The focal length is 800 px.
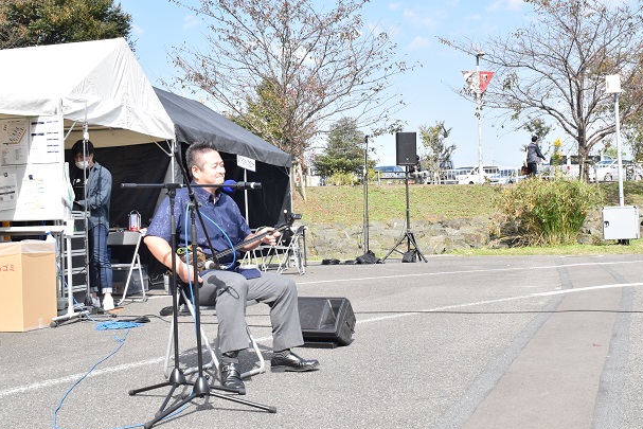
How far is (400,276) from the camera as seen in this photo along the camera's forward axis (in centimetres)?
1233

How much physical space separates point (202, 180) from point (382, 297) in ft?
16.1

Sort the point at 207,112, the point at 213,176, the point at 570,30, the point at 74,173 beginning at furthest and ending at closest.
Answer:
the point at 570,30
the point at 207,112
the point at 74,173
the point at 213,176

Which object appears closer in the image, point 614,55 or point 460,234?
point 460,234

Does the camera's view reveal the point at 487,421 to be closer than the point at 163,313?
Yes

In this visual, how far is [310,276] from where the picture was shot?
13.1 metres

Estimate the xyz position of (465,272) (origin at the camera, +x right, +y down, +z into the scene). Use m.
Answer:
(2.32, 0.94, 12.85)

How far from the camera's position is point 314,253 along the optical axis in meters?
20.4

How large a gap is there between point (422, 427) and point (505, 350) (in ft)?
7.11

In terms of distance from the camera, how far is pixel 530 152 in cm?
2495

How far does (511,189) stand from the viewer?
67.5ft

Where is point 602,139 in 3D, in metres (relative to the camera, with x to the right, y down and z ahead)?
(9.78, -2.62, 27.68)

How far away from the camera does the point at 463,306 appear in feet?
27.8

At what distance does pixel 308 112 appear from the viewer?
23609mm

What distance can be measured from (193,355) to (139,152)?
673 cm

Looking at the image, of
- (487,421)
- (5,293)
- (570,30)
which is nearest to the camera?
(487,421)

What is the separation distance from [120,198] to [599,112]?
1997 centimetres

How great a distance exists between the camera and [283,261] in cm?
1405

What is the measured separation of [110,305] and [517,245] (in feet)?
45.4

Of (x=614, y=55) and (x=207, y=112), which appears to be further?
(x=614, y=55)

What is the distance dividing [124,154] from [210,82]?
1228cm

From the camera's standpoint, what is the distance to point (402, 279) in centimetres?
1194

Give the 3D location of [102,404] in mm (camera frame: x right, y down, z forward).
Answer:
(-1247, 1077, 4570)
